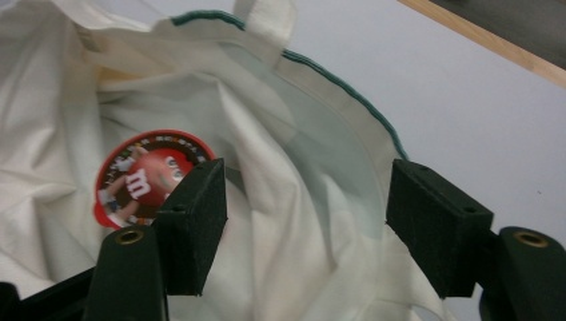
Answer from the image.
- What's farther from the viewpoint: the surface at (51, 52) or the surface at (450, 102)?
- the surface at (450, 102)
- As seen in the photo, which lies farther from the camera: the surface at (16, 76) or the surface at (83, 183)?
- the surface at (83, 183)
- is the camera less than 40 centimetres away from the surface at (35, 137)
- yep
- Judging from the image, how far is the surface at (83, 183) from the surface at (51, 52)?
- 8.8 centimetres
- Is the surface at (410, 24) in front of the surface at (286, 163), as seen from the camera?
- nope
- What is the Euclidean distance between the surface at (35, 137) and the surface at (410, 24)?
- 40.5 centimetres
- Q: distance between the surface at (16, 76) and the surface at (450, 102)?
- 36.8 centimetres
